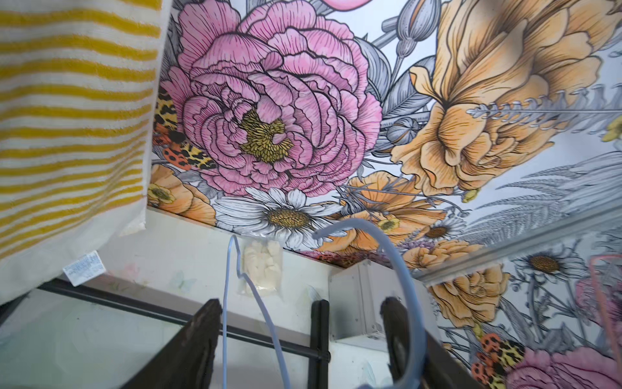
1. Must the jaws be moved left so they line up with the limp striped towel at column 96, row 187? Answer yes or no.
Yes.
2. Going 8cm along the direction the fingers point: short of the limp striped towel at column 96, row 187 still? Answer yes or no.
Yes.
